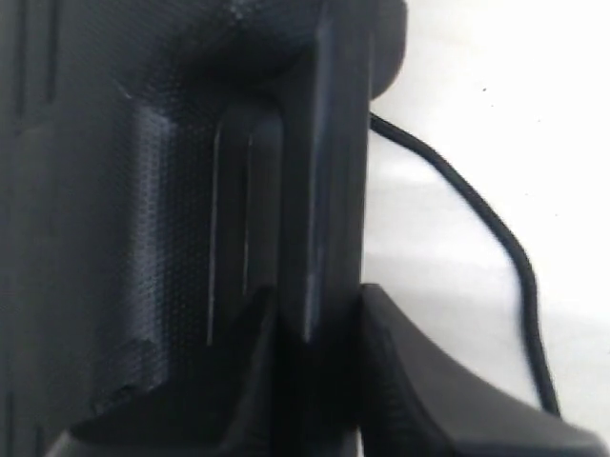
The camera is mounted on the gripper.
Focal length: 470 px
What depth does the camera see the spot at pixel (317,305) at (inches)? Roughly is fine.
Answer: 4 in.
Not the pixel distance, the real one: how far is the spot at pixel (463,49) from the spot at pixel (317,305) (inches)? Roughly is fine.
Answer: 7 in.
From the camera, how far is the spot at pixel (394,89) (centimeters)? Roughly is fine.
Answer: 24 cm.
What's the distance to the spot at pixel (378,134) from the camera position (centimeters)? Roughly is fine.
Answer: 24 cm.
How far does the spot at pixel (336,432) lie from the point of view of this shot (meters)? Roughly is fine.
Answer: 0.10 m.
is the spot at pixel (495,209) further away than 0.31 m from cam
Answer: No.
